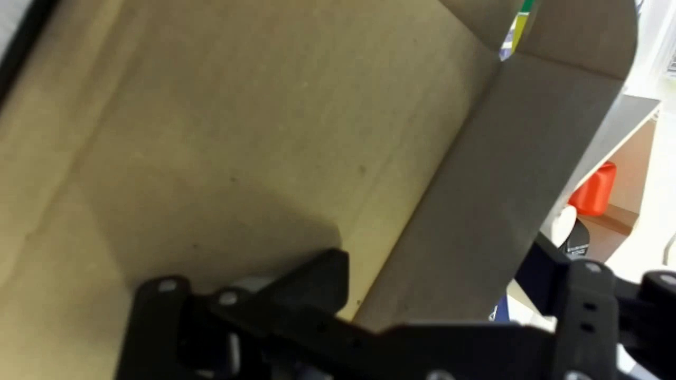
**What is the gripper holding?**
Nothing visible

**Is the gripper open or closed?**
The gripper is open, with its two fingers spread apart.

**What's the length of the vector from the spot @ (475, 201) to the broad brown panel @ (263, 132)?**
3.5 inches

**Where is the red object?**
The red object is inside the open box on the right.

